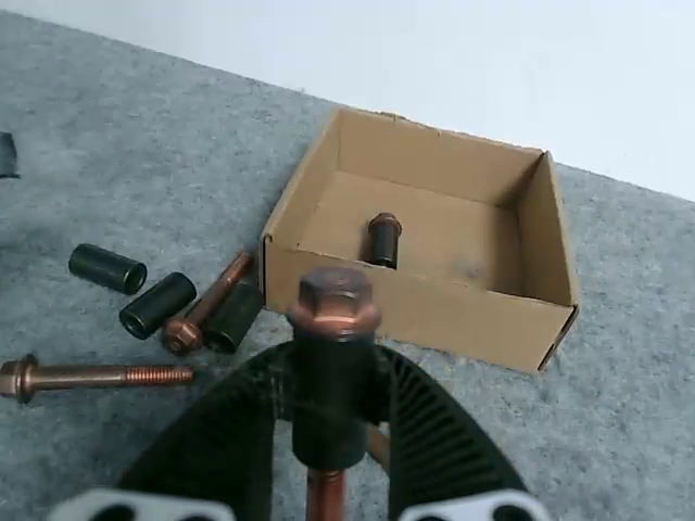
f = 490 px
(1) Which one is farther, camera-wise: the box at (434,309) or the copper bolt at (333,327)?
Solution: box
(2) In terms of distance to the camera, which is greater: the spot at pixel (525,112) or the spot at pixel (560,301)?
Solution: spot at pixel (525,112)
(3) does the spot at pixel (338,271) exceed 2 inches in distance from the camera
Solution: Yep
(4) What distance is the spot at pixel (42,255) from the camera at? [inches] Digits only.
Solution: 10.6
